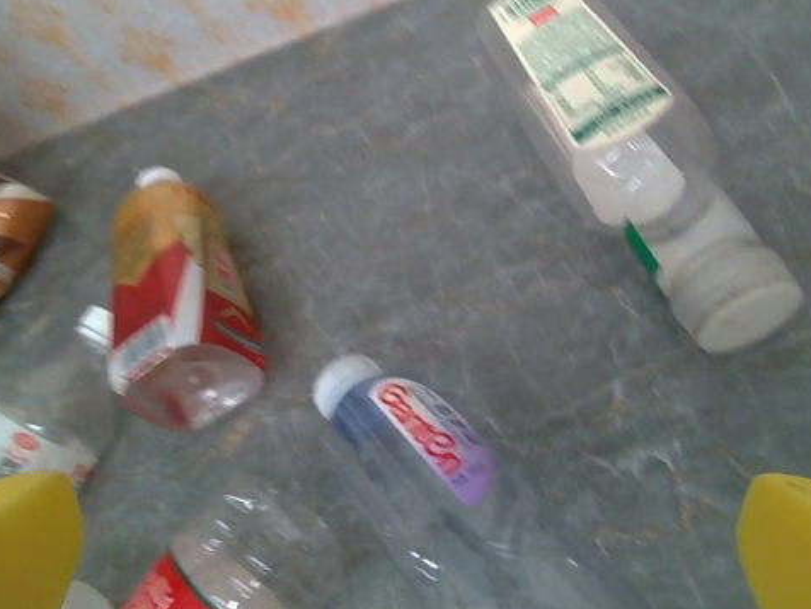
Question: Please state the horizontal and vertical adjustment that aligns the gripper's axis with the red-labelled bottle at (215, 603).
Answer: You'd move 6.9 centimeters to the left and 14.3 centimeters down.

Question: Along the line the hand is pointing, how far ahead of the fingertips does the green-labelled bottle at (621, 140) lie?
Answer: 18.5 centimeters more.

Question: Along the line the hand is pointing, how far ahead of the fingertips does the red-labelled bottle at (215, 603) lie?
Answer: 8.9 centimeters more.

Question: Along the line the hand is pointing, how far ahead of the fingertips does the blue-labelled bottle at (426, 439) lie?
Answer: 11.6 centimeters more.

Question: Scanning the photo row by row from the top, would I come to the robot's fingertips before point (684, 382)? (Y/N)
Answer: N.

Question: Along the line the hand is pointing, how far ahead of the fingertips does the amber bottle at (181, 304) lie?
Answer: 21.3 centimeters more.

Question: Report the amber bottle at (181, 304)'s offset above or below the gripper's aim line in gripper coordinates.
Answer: The TCP, moving up or down in the gripper's own frame to center on the amber bottle at (181, 304), needs to go 9.2 centimeters down.

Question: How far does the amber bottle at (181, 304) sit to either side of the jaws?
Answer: Approximately 11.1 centimeters to the left.

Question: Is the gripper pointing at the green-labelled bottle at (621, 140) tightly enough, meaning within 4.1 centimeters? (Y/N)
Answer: N

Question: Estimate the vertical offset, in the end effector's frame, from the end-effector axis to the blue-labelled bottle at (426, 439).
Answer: You'd move 9.0 centimeters down.

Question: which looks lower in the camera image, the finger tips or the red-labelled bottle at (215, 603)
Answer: The red-labelled bottle at (215, 603) is lower in the camera image.

